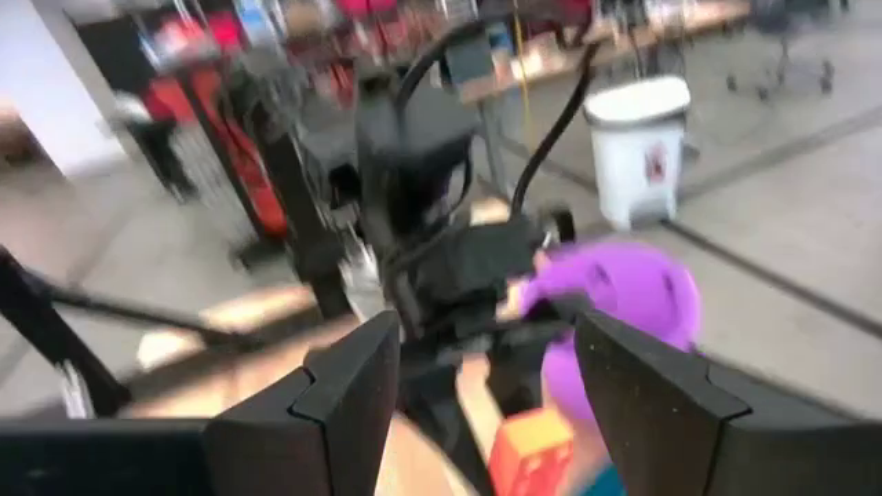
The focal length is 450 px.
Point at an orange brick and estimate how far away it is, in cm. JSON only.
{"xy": [531, 453], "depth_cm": 20.2}
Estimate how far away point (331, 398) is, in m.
0.063
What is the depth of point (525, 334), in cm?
26.8
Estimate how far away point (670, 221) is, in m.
2.226
